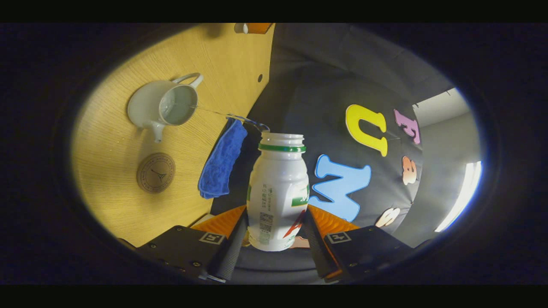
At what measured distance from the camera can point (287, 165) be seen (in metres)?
0.103

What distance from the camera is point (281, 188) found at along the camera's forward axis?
101 mm

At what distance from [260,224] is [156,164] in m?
0.181

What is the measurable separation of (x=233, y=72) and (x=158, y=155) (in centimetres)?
27.5

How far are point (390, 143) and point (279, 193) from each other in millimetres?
778

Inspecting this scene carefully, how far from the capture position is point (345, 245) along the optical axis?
0.203 ft

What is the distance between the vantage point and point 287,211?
108mm

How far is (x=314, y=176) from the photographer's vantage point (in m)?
0.522

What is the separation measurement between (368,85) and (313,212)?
0.851m

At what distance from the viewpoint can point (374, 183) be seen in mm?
496

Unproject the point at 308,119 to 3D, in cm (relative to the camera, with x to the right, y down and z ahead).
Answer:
(16.6, -24.2, 57.9)

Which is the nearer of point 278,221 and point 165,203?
point 278,221

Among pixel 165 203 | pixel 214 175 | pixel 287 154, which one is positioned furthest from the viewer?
pixel 214 175

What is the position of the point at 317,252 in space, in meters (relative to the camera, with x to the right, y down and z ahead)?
(0.032, 0.067, 0.076)

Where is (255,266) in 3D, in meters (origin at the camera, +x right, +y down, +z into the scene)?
(-0.059, 0.443, 0.420)

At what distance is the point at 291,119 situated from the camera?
0.587 meters

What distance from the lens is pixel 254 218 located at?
117 mm

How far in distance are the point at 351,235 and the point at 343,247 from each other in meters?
0.015

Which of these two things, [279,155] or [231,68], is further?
[231,68]

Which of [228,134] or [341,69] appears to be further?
[341,69]

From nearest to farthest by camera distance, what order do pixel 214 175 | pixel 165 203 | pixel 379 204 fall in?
pixel 165 203 → pixel 214 175 → pixel 379 204

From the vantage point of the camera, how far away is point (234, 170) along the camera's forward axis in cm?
50.1

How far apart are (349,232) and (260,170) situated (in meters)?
0.083
